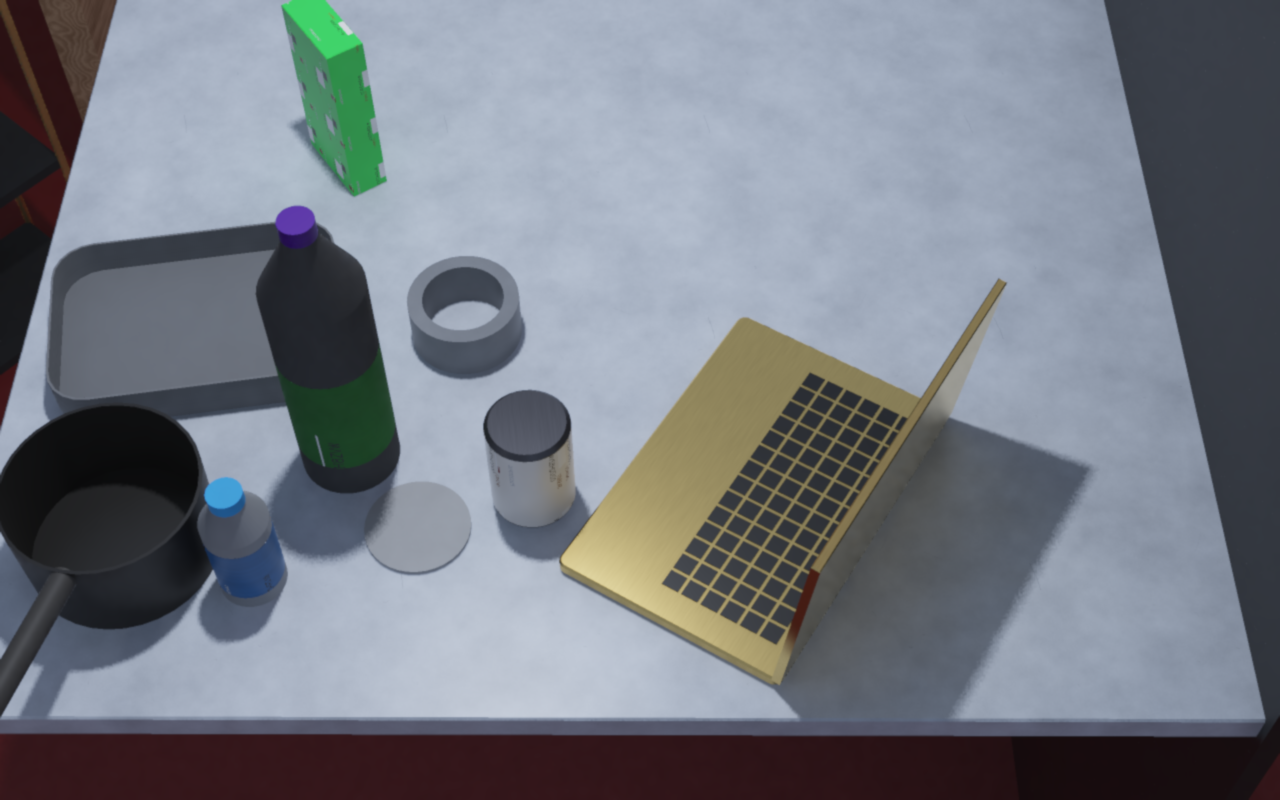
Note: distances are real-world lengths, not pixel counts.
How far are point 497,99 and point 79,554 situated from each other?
0.652 m

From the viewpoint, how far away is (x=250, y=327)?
1.666 metres

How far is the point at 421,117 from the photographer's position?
183.5 cm

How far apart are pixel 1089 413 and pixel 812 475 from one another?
0.269m

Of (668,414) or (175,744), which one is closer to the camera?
(668,414)

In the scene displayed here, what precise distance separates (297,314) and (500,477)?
9.09 inches

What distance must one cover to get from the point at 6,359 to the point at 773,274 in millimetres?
1596

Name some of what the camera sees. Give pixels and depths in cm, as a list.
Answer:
- tray (164, 322): 167.0 cm
- bottle (241, 544): 141.6 cm

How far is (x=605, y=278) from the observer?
1704 mm

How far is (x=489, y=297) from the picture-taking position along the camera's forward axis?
5.502 feet

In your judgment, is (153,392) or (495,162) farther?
(495,162)

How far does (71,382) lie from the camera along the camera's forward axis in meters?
1.629

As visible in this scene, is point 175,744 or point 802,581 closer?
point 802,581

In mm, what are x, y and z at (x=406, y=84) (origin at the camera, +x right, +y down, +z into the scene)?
(-248, -335, 1865)

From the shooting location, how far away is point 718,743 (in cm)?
243.2

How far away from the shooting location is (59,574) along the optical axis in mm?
1400

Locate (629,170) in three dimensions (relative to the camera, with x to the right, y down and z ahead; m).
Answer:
(-0.011, -0.234, 1.788)

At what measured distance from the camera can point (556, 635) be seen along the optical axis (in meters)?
1.472
